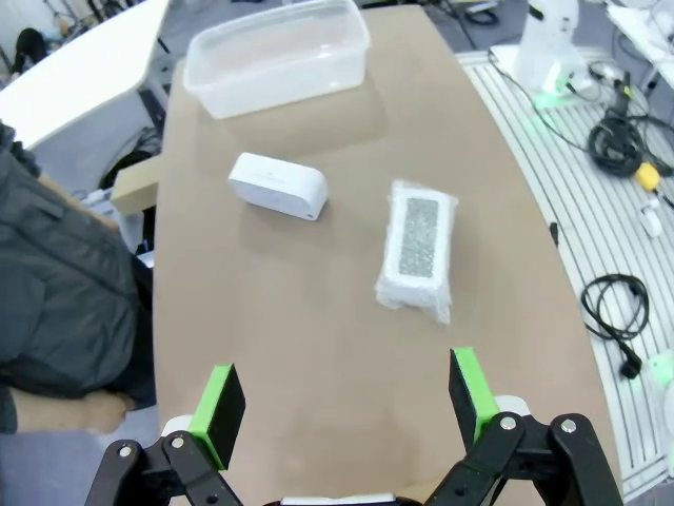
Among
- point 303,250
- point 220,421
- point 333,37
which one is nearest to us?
point 220,421

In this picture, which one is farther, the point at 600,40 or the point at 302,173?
the point at 600,40

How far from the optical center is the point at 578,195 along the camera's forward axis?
668 mm

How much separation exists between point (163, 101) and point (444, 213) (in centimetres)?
108.2

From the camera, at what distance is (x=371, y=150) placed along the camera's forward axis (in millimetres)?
593

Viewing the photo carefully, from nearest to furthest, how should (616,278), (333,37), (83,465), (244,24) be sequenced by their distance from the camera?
(616,278), (244,24), (333,37), (83,465)

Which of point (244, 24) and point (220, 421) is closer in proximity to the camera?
point (220, 421)

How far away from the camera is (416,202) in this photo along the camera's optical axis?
1.587ft

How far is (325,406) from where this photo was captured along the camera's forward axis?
0.447m

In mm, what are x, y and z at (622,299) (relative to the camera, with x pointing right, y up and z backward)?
(523, -75, -572)

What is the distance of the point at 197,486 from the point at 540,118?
2.924ft

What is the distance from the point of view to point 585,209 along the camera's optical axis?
65.4cm

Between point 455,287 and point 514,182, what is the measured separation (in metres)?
0.200

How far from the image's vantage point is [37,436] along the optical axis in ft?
4.372

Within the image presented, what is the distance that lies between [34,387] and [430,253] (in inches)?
23.93

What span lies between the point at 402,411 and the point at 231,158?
0.481 metres

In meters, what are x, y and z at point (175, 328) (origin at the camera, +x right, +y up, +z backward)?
(-0.238, -0.100, -0.511)

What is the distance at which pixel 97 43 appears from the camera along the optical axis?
0.943 m

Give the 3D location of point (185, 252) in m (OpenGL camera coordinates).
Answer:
(-0.239, 0.010, -0.560)

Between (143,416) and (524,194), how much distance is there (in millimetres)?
1538

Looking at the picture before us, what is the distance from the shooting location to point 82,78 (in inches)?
33.77

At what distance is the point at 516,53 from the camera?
2.763 ft

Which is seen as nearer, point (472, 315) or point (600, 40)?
point (472, 315)
